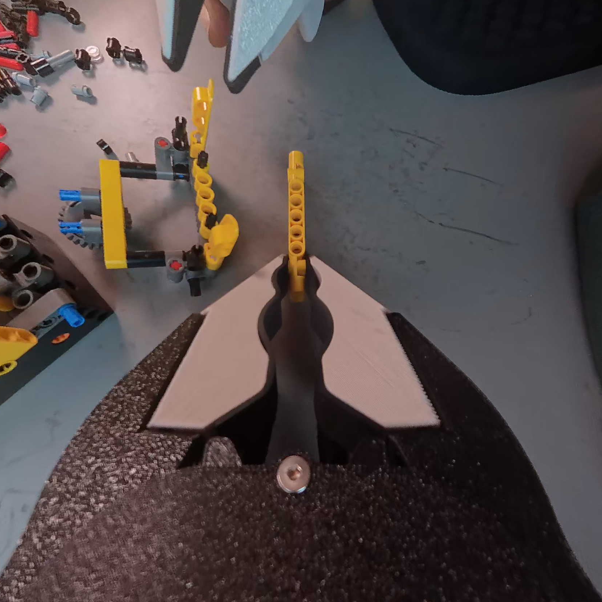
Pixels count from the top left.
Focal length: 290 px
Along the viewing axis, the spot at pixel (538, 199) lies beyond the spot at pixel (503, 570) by 128 mm.
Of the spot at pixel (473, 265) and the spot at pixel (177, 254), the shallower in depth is the spot at pixel (177, 254).
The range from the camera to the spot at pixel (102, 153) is 161 mm.
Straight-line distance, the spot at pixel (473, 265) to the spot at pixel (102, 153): 216 mm.
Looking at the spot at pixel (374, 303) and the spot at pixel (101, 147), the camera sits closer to the spot at pixel (374, 303).
